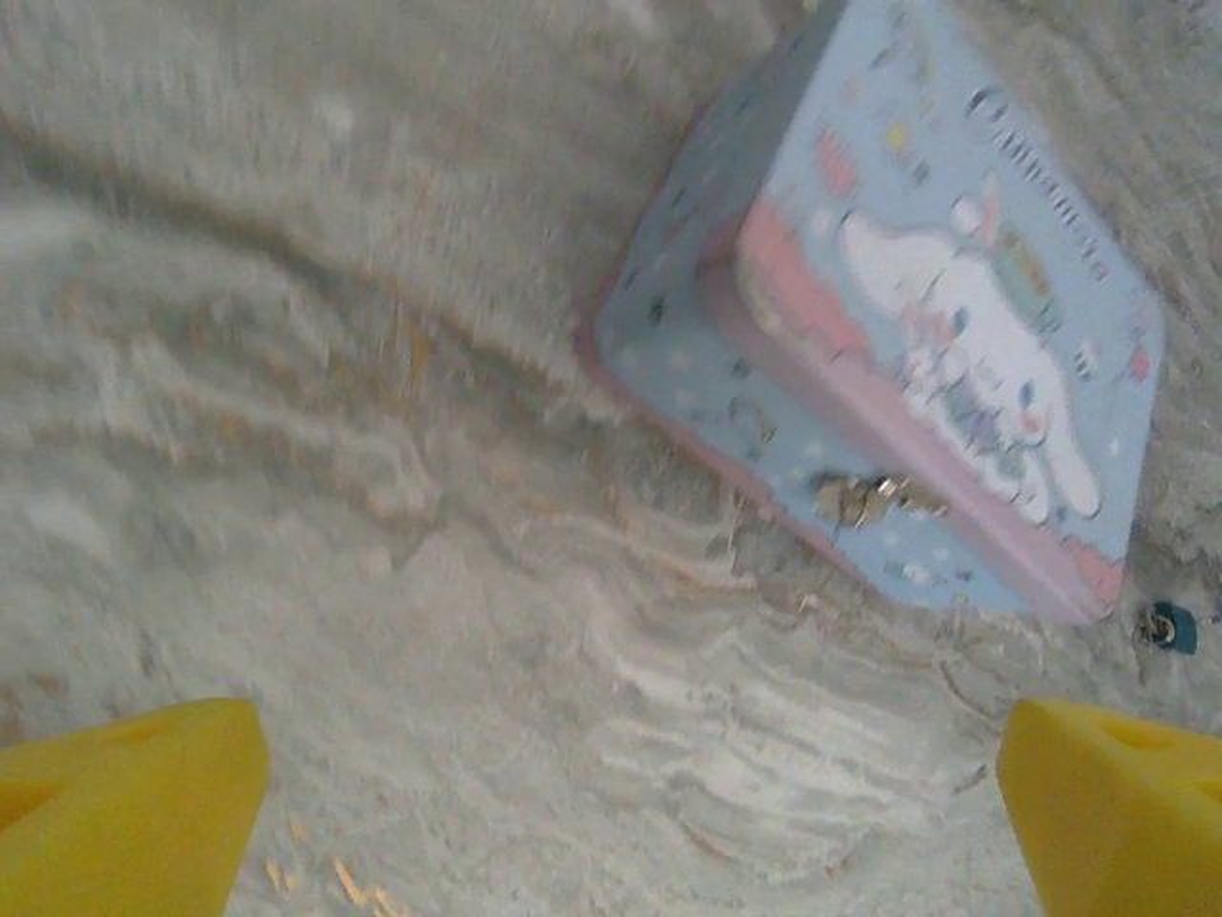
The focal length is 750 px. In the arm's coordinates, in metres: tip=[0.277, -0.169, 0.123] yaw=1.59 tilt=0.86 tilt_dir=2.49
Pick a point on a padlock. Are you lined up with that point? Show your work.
Padlock: pixel (1169, 625)
Going straight down, the gripper lands at: (363, 669)
Gap right in the picture ≈ 0.433 m
Gap up in the picture ≈ 0.001 m
Picture right, in the arm's axes = (cos(yaw), sin(yaw)) = (cos(1.59), sin(1.59)) = (-0.019, 1.000)
Picture up, in the arm's axes = (-sin(yaw), cos(yaw)) = (-1.000, -0.019)
Move = gap right × picture right + gap up × picture up = 0.433 × (-0.019, 1.000) + 0.001 × (-1.000, -0.019) = (-0.009, 0.433) m
Goal = tip + move = (0.277, -0.169) + (-0.009, 0.433) = (0.268, 0.264) m
Distance to move = √((-0.009)² + 0.433²) = 0.433 m
Lined up (within 0.02 m)? 0.433 ≥ 0.02, so no
